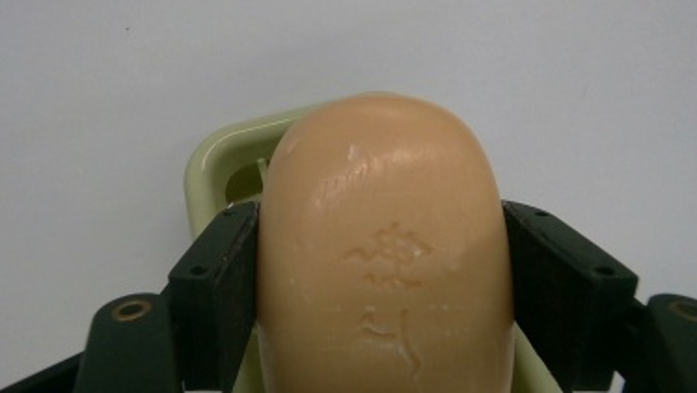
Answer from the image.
1. Give a pixel on a pale yellow-green soap dish, and its distance along the optical axis in cm. Return JSON.
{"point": [224, 164], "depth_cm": 13.1}
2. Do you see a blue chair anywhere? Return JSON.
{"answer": false}
3. Which of point <394, 144> or point <235, 142> is the shorter distance from the camera? Return JSON.
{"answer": "point <394, 144>"}
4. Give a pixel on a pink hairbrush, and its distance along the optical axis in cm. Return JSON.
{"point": null, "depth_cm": null}
5. What distance is point <696, 58> from the camera at? (in cm) Return JSON.
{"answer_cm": 19.5}
